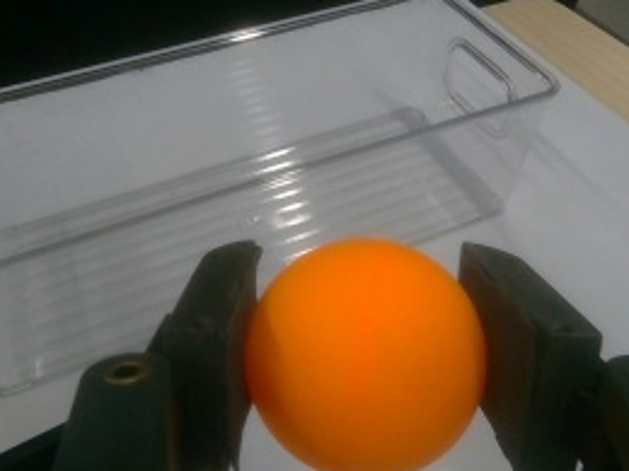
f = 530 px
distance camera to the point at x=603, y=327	22.7 centimeters
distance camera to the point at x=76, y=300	19.3 centimeters
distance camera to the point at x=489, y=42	24.7 centimeters
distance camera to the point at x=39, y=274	17.0 centimeters
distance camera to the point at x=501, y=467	19.1 centimeters
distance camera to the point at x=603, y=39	40.5 centimeters
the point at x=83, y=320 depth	20.7 centimeters
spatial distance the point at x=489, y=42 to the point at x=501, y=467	18.5 centimeters
